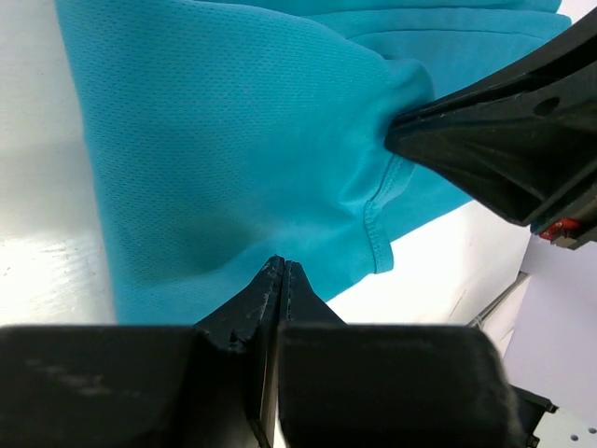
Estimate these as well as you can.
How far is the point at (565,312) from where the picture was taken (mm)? 641 mm
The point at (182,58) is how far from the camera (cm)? 10.6 cm
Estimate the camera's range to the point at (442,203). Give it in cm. 31.8 cm
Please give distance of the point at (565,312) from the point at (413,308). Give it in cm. 43.3 cm
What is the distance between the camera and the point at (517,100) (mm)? 140 mm
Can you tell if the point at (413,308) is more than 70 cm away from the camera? no
